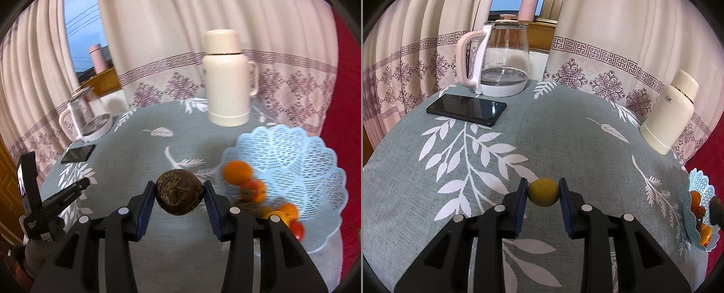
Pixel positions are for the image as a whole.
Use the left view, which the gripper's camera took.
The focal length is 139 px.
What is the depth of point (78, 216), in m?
0.214
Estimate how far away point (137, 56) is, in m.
0.454
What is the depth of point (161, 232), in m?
0.178
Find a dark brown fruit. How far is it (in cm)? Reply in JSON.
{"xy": [179, 195], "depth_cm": 10.3}
